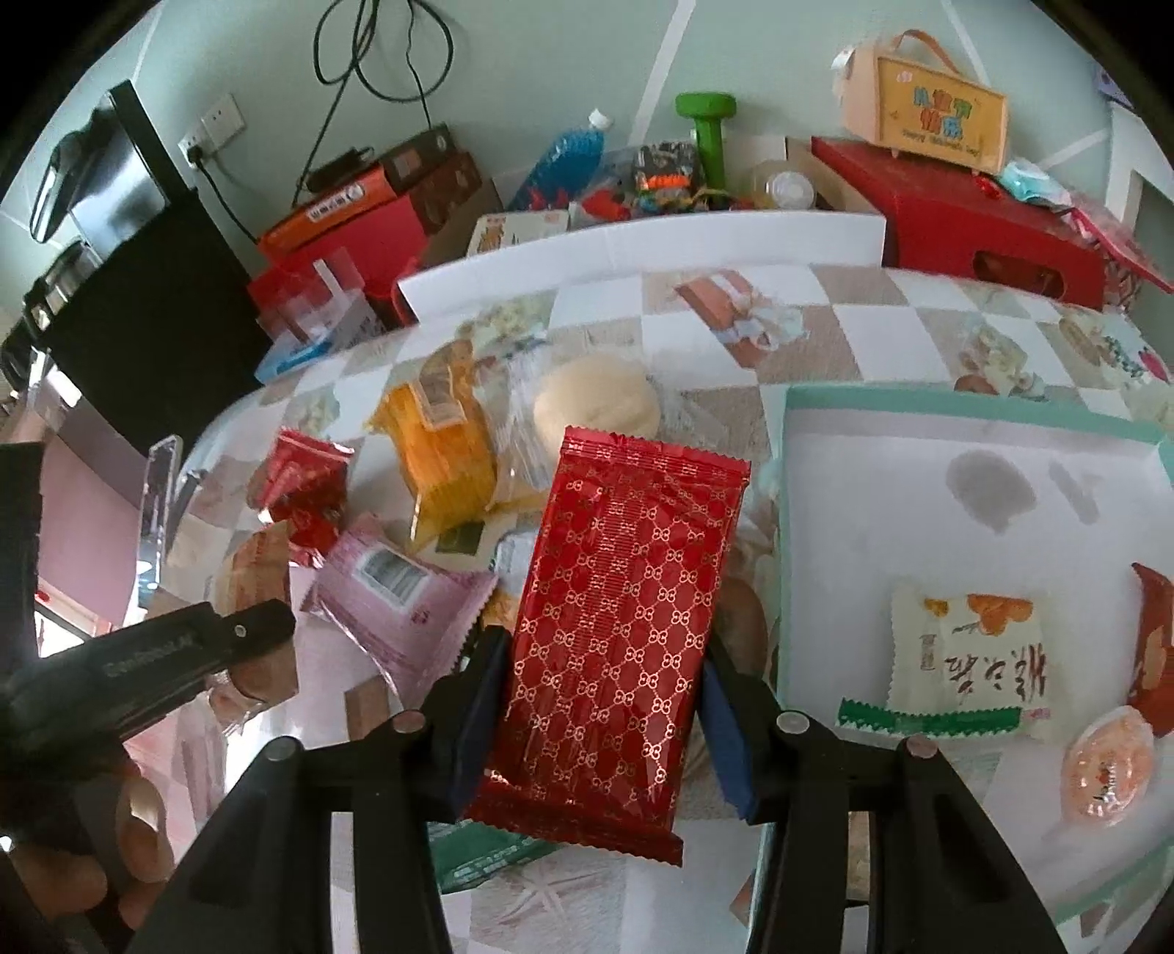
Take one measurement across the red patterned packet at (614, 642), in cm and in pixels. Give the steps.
Actual size: about 4.4 cm
Edges: (516, 624), (702, 659)
Apparent size = sqrt((702 - 516)^2 + (659 - 624)^2) = 189 px
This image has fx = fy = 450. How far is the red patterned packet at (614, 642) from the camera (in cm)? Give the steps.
Depth = focal length * actual size / apparent size = 450 * 4.4 / 189 = 10.5 cm
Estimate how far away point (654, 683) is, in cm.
9.8
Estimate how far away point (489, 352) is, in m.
0.28
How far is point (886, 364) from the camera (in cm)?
20.6
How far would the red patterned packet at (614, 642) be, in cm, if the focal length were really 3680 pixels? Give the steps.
Depth = focal length * actual size / apparent size = 3680 * 4.4 / 189 = 85.7 cm
